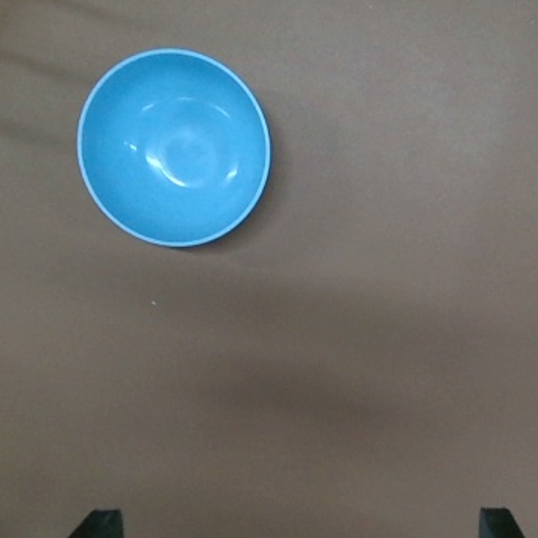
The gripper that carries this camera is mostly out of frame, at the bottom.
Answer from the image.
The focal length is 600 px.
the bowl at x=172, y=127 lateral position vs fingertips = left by 12cm
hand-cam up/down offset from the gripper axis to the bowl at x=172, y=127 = up by 16cm
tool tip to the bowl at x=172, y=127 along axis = 30cm
